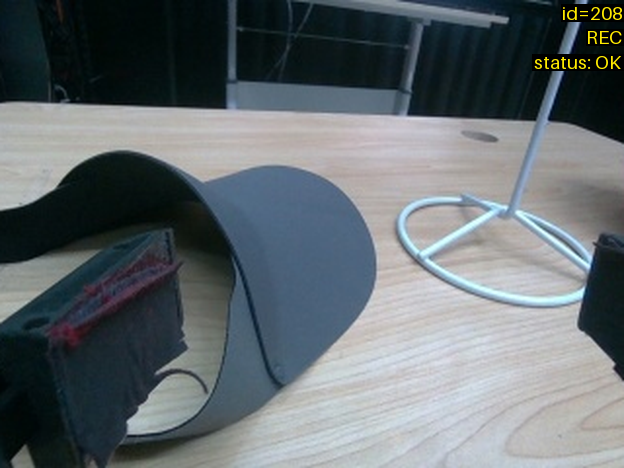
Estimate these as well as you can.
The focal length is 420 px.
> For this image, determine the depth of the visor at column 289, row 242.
around 21.8 cm
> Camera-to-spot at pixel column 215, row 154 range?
around 38.8 cm
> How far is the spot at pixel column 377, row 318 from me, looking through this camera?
around 21.5 cm
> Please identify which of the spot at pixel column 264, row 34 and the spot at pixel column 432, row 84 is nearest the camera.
the spot at pixel column 264, row 34
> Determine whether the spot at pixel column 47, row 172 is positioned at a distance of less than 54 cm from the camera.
yes
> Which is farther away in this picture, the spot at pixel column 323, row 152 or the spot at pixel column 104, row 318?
the spot at pixel column 323, row 152
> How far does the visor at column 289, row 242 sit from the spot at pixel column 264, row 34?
around 187.5 cm
